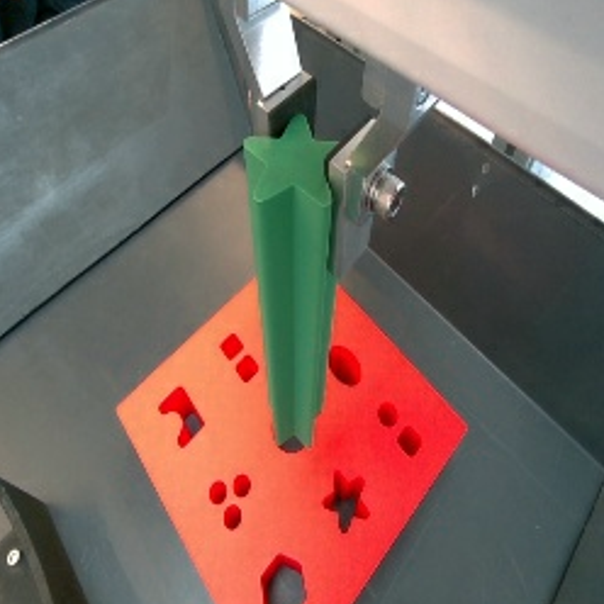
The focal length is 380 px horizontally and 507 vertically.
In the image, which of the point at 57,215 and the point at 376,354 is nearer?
the point at 376,354

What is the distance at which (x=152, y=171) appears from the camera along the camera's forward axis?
0.51m

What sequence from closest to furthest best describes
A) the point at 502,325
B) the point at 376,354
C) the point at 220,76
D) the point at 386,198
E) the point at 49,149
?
the point at 386,198 → the point at 376,354 → the point at 502,325 → the point at 49,149 → the point at 220,76

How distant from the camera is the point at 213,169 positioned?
55.4 centimetres

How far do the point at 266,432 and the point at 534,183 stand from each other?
28.6cm

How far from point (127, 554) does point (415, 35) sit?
0.38 meters

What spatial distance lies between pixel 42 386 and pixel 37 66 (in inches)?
10.82

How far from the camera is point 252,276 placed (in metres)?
0.47

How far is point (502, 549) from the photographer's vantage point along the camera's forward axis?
1.113 ft

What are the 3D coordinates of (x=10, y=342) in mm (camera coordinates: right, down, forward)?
(-338, 35, 430)

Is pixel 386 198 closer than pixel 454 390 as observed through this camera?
Yes

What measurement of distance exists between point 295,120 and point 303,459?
240 millimetres

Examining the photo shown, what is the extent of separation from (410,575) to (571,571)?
13.5 centimetres

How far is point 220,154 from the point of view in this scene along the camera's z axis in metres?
0.55

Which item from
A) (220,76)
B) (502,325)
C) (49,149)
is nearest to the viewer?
(502,325)

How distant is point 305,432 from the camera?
0.722 feet

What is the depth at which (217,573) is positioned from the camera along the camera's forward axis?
0.29 m

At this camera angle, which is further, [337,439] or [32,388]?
[32,388]

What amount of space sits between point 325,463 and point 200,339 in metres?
0.15

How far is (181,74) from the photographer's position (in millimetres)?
516

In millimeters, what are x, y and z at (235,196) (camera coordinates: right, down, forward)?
(-94, -111, 530)

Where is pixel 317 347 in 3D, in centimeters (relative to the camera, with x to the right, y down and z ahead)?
(0.7, 1.5, 16.8)

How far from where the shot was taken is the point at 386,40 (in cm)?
7.3
